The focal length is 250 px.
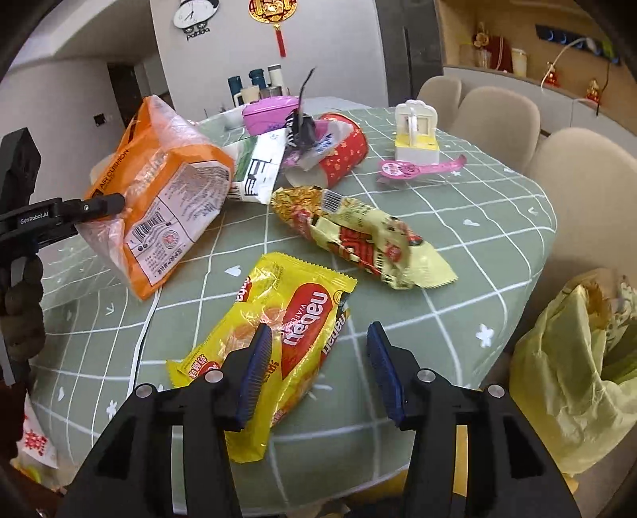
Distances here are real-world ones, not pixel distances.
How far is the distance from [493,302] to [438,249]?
57mm

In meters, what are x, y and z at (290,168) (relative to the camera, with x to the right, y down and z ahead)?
(-0.027, -0.091, 0.212)

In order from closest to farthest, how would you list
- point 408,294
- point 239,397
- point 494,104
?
point 239,397 → point 408,294 → point 494,104

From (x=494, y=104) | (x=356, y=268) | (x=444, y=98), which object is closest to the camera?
(x=356, y=268)

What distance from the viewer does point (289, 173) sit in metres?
0.219

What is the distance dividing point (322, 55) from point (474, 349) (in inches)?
85.64

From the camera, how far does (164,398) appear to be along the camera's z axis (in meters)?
0.065

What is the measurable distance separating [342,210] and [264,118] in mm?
214

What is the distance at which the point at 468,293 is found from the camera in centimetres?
13.5

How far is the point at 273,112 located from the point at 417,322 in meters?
0.303

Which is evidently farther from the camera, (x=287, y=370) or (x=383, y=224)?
(x=383, y=224)

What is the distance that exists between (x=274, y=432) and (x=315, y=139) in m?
0.206

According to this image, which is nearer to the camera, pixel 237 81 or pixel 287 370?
pixel 287 370

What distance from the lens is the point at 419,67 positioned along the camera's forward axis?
3.623 ft

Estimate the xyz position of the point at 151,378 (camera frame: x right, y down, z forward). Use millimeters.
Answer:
(-109, 72, 121)

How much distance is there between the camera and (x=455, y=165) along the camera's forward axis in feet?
0.699

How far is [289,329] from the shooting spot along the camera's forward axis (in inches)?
4.83

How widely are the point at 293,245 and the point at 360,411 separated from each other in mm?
130

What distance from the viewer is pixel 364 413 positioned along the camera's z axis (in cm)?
10.0

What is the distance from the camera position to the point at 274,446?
0.303 ft

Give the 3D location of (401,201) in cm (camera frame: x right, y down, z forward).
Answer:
(7.7, -6.2, 21.5)

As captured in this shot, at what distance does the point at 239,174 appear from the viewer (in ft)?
0.644

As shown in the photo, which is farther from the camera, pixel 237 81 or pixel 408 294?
pixel 237 81
